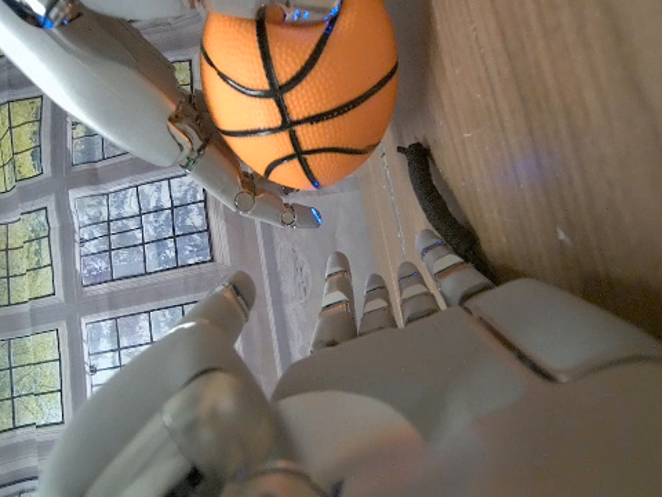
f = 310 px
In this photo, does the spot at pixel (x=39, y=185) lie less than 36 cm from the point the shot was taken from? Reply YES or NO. NO
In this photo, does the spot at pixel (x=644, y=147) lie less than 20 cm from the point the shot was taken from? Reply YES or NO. YES
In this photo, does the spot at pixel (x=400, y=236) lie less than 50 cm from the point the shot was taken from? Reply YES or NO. YES
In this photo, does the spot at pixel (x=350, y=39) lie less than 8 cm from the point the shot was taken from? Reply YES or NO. NO
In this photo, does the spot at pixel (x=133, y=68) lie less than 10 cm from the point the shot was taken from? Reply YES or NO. NO
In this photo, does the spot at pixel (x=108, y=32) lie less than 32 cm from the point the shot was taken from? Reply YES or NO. YES
